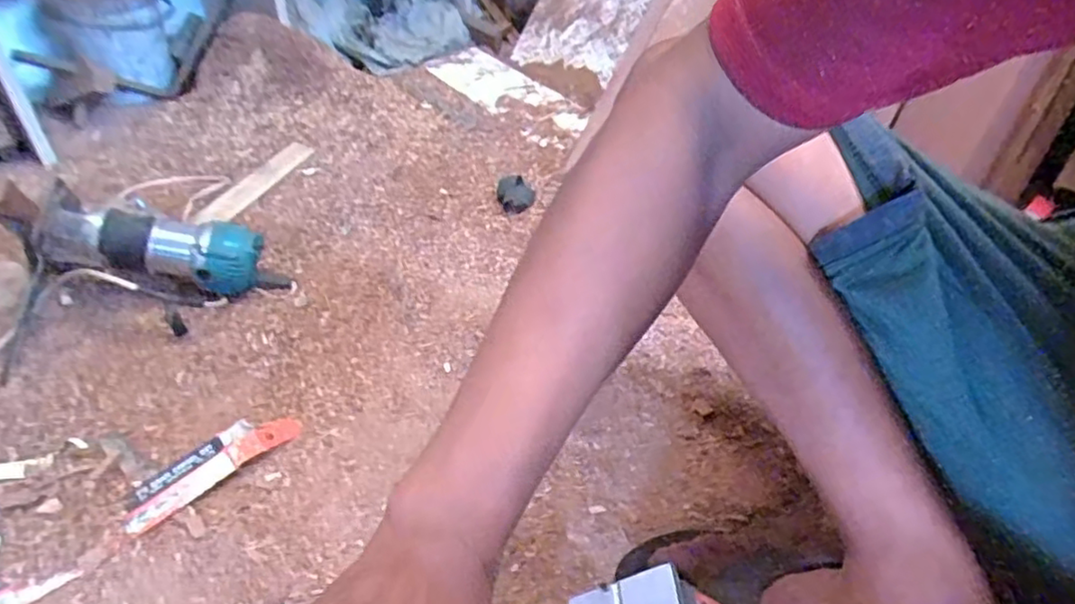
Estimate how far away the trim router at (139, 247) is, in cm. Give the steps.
Edges: (42, 232), (257, 264)
Actual size ~ 25.7 cm
Apparent size = sqrt((257 - 42)**2 + (264 - 232)**2) = 217 px
Focal length ~ 650 px
Distance = focal length * actual size / apparent size = 650 * 25.7 / 217 = 77.0 cm
